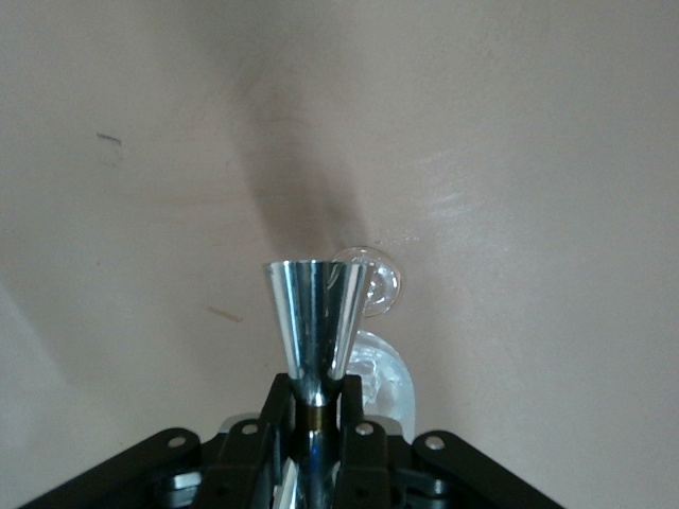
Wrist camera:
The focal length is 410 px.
> Which one's further back, the surface at x=92, y=210 or the surface at x=71, y=463?
surface at x=71, y=463
> What's the range from the camera to the surface at x=536, y=384? In inches, please.
15.4
> Need to know if the surface at x=299, y=141 is further from the camera than the surface at x=422, y=431. Return a boolean.
false
> Work out how far the surface at x=554, y=423 is from the camera's viewpoint. In inches, please.
16.1
> From the camera, how far is the surface at x=55, y=395? In inches, please.
18.0
